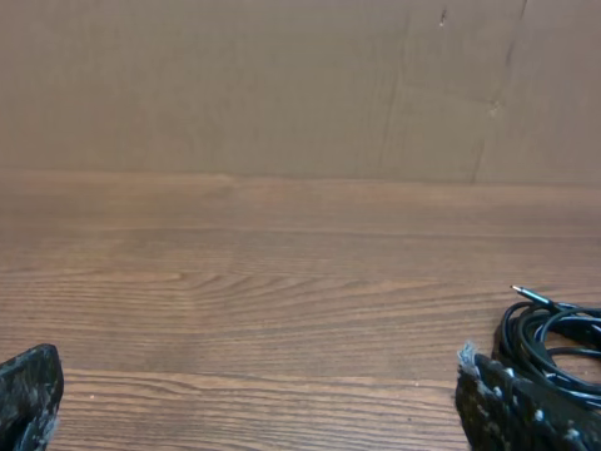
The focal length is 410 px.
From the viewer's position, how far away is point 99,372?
28.8 centimetres

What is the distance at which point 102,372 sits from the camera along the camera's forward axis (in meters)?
0.288

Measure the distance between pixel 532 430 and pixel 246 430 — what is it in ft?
0.738

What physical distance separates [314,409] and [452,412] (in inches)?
3.73

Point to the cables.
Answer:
(577,357)

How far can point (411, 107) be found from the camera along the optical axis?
1.935 ft

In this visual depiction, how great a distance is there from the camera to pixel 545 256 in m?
0.474

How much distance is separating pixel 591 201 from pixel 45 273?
70.9cm

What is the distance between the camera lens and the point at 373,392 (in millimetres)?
296

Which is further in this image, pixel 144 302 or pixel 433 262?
pixel 433 262

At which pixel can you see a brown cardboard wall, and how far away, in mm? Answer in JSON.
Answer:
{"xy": [241, 75], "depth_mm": 554}

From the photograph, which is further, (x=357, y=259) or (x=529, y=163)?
(x=529, y=163)

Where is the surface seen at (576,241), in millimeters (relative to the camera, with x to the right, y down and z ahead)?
(325, 19, 507)

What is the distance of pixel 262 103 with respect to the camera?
57.4 cm

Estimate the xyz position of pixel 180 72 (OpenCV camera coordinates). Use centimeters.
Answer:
(-16.5, -21.1, 54.7)

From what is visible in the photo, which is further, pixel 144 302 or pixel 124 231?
pixel 124 231

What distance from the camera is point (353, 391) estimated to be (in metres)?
0.296

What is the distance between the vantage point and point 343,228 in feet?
1.630

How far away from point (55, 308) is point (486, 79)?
59.2 cm
